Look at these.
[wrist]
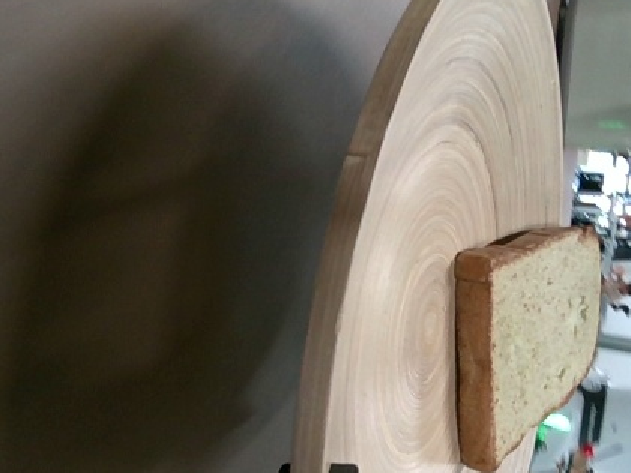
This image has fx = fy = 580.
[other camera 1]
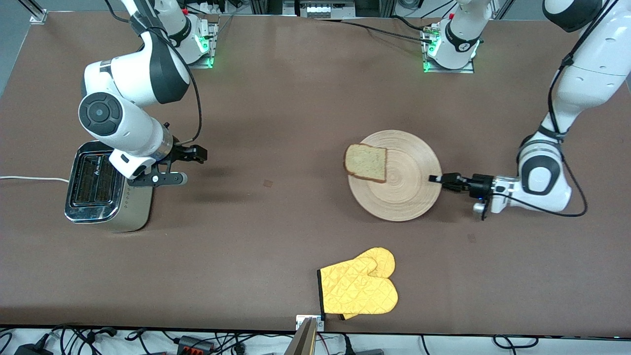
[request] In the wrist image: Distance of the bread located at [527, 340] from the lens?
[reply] ~11.6 inches
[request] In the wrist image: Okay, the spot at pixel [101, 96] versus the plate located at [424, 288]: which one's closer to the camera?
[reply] The spot at pixel [101, 96]
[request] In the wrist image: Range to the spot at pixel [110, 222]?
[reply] ~6.6 inches
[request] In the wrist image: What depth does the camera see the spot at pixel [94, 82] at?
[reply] ~6.3 inches
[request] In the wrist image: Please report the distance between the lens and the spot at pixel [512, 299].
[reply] ~11.0 inches
